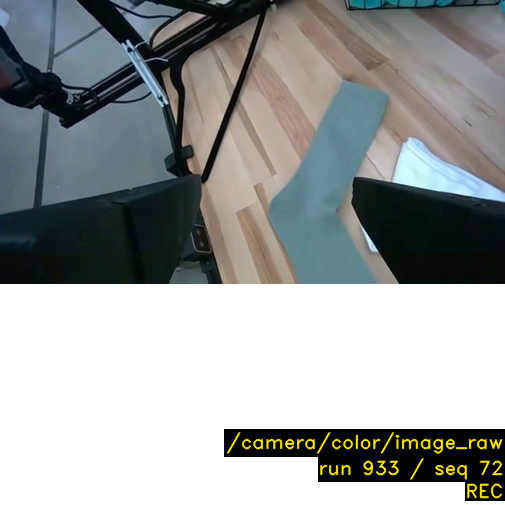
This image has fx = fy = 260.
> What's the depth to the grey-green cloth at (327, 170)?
The grey-green cloth at (327, 170) sits about 0.390 m away.
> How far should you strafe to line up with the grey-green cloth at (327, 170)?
Just about 0.101 m right.
